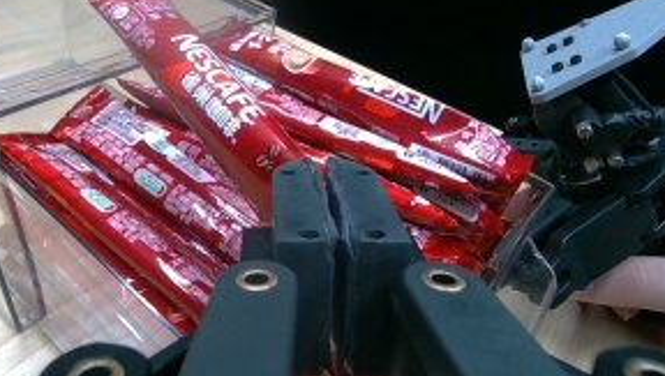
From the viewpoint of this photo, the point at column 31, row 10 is 30.8 cm away.
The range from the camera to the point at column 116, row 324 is 14.7 cm.
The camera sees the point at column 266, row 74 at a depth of 21.0 cm.
